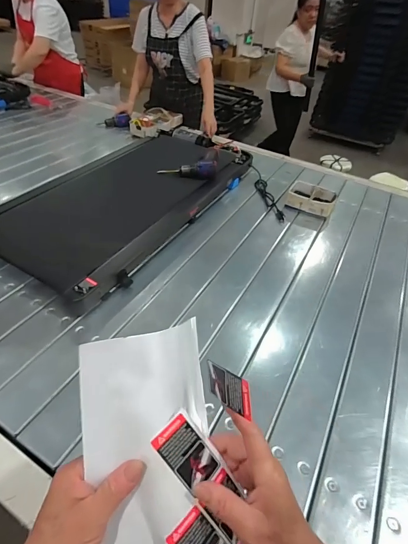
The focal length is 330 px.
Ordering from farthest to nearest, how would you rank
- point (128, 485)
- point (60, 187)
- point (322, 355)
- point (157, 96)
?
point (157, 96) → point (60, 187) → point (322, 355) → point (128, 485)

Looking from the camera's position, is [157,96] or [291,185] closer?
[291,185]

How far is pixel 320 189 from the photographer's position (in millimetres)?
1330

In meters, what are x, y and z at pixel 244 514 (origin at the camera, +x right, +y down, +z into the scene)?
(0.033, 0.196, 0.284)

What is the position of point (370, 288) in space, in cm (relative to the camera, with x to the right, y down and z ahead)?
(50.6, 4.6, 100.4)

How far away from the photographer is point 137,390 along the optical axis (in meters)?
0.30

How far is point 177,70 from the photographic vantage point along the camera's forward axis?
5.872 ft

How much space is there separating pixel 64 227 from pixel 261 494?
103.5 cm

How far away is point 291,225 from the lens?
4.095 ft

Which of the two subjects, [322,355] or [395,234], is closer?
[322,355]

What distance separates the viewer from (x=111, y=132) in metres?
1.85

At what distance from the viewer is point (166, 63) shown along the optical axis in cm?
178.0

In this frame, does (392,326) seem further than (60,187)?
No

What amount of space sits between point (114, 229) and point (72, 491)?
980 mm

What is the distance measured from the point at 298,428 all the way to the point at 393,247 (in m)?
0.83

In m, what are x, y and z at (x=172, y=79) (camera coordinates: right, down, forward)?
(-0.179, -1.105, 1.819)

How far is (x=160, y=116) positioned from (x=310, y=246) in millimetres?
1226

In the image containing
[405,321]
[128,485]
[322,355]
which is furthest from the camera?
[405,321]

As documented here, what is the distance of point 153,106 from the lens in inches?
77.61

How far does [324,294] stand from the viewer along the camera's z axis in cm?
99.8

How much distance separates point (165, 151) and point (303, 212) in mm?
612

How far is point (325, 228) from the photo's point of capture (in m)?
1.27

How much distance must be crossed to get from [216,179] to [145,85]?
1133 millimetres
